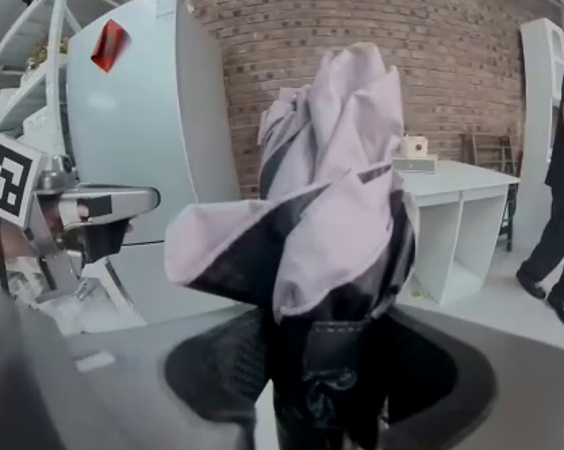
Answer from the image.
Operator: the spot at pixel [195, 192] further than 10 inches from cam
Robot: yes
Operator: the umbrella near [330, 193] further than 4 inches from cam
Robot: no
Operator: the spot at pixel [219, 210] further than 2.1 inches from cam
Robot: yes
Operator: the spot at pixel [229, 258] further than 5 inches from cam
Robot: no
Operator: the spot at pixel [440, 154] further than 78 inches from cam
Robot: no
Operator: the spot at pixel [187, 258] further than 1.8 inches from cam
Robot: yes
